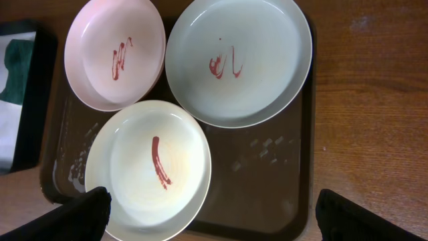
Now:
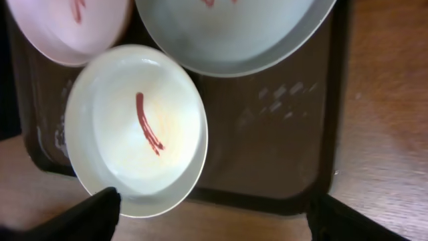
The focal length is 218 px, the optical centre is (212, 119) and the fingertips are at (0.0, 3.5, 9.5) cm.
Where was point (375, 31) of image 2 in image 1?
[332, 104]
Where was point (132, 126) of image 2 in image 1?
[146, 164]
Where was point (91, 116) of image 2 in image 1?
[111, 153]
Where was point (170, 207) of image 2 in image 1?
[169, 237]
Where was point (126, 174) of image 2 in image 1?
[134, 206]
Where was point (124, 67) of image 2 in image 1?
[147, 116]
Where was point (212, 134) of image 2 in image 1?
[213, 174]
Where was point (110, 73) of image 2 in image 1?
[134, 119]
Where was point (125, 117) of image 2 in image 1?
[140, 156]
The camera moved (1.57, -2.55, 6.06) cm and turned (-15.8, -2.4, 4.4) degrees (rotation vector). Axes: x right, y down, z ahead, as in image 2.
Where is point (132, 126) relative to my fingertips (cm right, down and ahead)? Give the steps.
Same point in image 1: (146, 164)
Lens distortion: small
With the camera's turn undone = (146, 164) rotated by (15.8, 2.4, -4.4) degrees = (158, 108)
Shift in x = 158 - 132 = 26 px
Pixels from centre = 158 - 212 = -54 px
Depth = (focal length * move right - pixels from centre * move ahead) / shift = (218 * 1.57 - (-54) * 6.06) / 26 = (342.26 - (-327.24)) / 26 = 669.5 / 26 = 25.8 cm
Right of the camera = (x - centre x) * depth / focal length = (132 - 212) * 25.8 / 218 = -9.5 cm
Down from the camera = (y - centre y) * depth / focal length = (126 - 119) * 25.8 / 218 = 0.8 cm
Offset = (right, down, depth) - fingertips = (-9.5, 0.8, 25.8) - (0.0, 3.5, 9.5) = (-9.5, -2.7, 16.3) cm
Would the fingertips close on that exact spot? no
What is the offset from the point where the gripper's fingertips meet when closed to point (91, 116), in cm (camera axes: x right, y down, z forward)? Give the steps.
Same point in image 1: (111, 153)
Lens distortion: small
With the camera's turn undone = (111, 153) rotated by (15.8, 2.4, -4.4) degrees = (123, 100)
Shift in x = 123 - 91 = 32 px
Pixels from centre = 123 - 212 = -89 px
Depth = (focal length * move right - pixels from centre * move ahead) / shift = (218 * 1.57 - (-89) * 6.06) / 32 = (342.26 - (-539.34)) / 32 = 881.6 / 32 = 27.6 cm
Right of the camera = (x - centre x) * depth / focal length = (91 - 212) * 27.6 / 218 = -15.3 cm
Down from the camera = (y - centre y) * depth / focal length = (116 - 119) * 27.6 / 218 = -0.4 cm
Offset = (right, down, depth) - fingertips = (-15.3, -0.4, 27.6) - (0.0, 3.5, 9.5) = (-15.3, -3.9, 18.1) cm
Would the fingertips close on that exact spot? no
